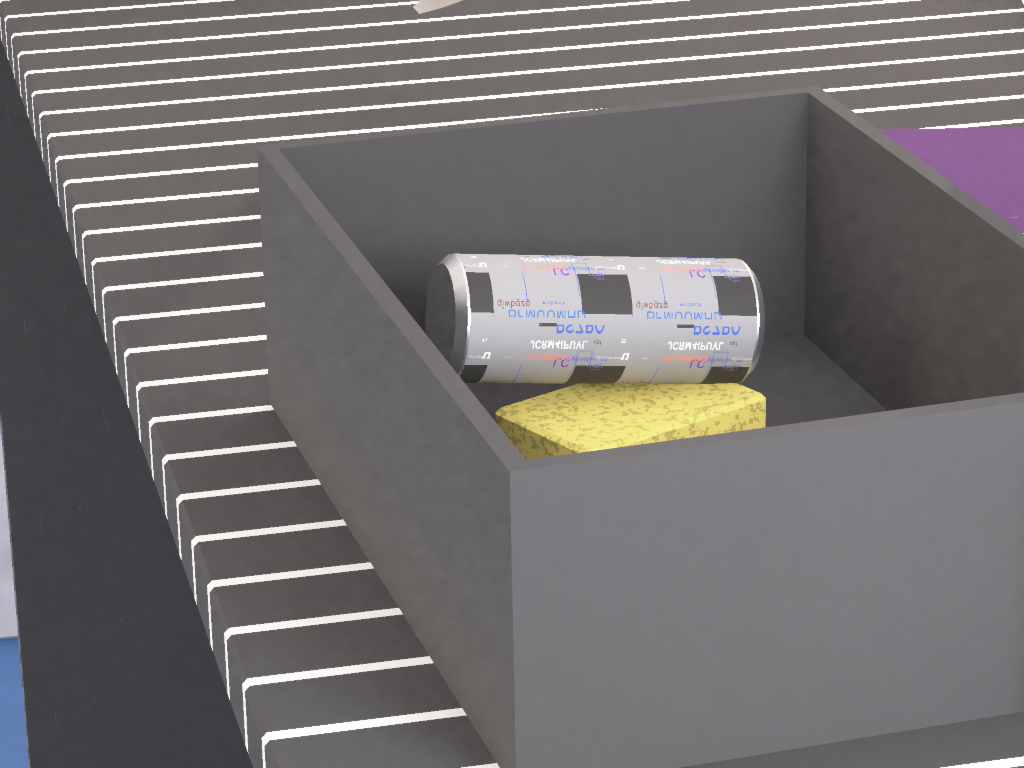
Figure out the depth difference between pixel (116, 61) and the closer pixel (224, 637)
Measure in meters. Around 0.73 metres.
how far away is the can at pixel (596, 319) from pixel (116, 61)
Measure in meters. Around 0.72 metres.
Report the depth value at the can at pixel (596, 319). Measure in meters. Around 1.33 metres.
